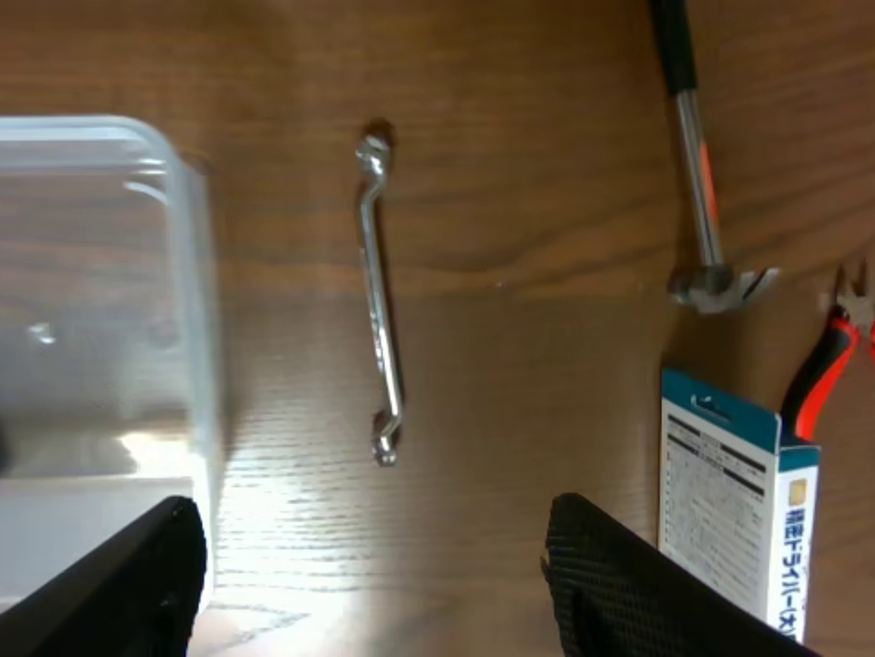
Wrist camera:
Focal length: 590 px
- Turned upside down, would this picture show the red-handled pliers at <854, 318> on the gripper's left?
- Yes
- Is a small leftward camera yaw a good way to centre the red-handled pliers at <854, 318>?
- No
